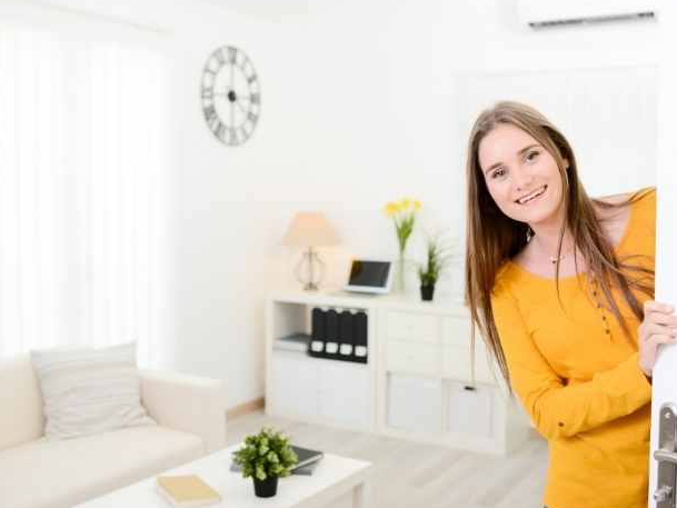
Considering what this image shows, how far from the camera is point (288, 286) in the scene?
5.62m

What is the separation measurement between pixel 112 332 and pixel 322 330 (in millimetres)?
1258

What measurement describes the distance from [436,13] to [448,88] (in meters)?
0.45

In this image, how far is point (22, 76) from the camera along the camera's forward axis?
389cm

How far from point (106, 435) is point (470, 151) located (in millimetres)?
2471

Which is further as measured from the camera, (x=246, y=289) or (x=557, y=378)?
(x=246, y=289)

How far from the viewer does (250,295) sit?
17.7ft

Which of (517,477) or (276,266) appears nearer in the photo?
(517,477)

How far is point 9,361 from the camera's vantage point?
3.58 metres

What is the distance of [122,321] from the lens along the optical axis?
4467 millimetres

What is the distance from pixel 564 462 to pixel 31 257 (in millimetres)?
3031

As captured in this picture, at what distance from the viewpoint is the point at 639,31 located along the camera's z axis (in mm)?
4347

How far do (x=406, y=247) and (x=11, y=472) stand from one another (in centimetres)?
278

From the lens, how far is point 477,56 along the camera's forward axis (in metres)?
4.86

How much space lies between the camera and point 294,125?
563 centimetres

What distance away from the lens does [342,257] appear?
5.50m

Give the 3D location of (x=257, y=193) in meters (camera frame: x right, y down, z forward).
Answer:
(-0.51, -0.38, 5.38)

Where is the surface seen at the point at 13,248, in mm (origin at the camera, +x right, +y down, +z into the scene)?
(-1482, -26, 3902)

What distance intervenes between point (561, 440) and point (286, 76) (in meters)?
4.30

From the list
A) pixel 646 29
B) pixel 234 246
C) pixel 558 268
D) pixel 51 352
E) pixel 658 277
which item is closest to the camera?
pixel 658 277

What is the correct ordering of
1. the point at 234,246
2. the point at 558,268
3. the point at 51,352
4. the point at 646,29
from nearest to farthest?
1. the point at 558,268
2. the point at 51,352
3. the point at 646,29
4. the point at 234,246

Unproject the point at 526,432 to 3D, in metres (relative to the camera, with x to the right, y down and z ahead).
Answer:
(1.04, 0.99, 4.69)

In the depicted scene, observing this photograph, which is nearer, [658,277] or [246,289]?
[658,277]
